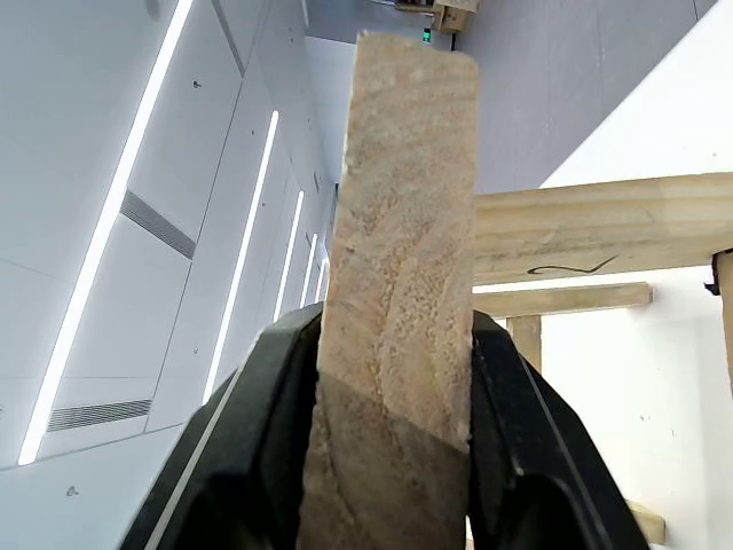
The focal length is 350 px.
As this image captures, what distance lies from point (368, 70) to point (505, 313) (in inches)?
9.37

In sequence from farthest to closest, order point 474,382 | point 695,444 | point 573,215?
1. point 695,444
2. point 573,215
3. point 474,382

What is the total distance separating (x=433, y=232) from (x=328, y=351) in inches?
1.32

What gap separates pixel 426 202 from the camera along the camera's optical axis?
2.98 inches

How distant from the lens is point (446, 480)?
0.207ft

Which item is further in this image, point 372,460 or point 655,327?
point 655,327

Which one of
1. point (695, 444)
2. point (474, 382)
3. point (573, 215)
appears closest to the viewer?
point (474, 382)

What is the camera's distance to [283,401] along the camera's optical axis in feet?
0.185

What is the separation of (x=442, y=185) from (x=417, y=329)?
3.3 cm

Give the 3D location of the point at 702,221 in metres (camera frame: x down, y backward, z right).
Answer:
(-0.025, -0.123, 0.115)

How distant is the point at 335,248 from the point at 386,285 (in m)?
0.014

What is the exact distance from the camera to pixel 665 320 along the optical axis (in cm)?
25.3

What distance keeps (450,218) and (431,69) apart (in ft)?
0.119

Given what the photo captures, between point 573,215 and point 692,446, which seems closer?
point 573,215

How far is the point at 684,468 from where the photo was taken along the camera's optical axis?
0.226 metres

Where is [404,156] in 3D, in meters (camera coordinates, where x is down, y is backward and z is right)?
(-0.030, -0.078, 0.006)

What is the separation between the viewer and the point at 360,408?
0.063 meters

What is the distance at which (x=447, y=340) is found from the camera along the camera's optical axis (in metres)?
0.066

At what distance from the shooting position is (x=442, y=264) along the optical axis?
0.072 m

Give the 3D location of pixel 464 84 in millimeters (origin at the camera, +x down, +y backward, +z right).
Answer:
(-48, -80, 19)

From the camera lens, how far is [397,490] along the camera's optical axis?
62 millimetres

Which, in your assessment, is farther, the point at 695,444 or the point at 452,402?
the point at 695,444

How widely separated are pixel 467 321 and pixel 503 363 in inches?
0.45
